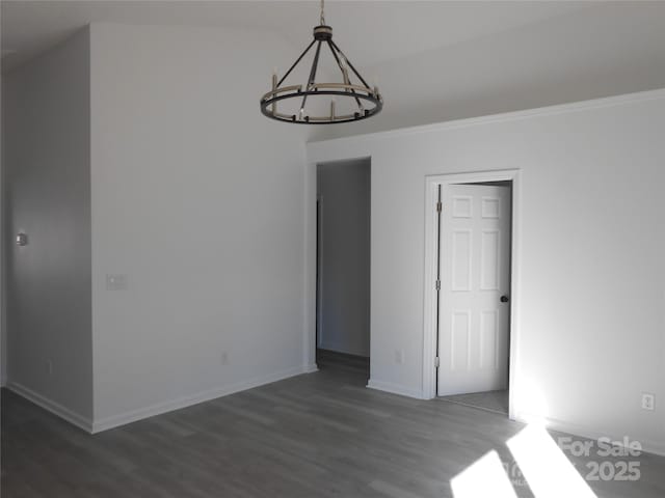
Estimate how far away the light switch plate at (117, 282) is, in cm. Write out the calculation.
Endpoints: (105, 281), (127, 281)
True size ≈ 17.6 cm
Size in the image = 127 − 105 = 22 px
Focal length ≈ 500 px
Distance from the camera = focal length × true size ÷ size in the image = 500 × 17.6 ÷ 22 = 400.0 cm
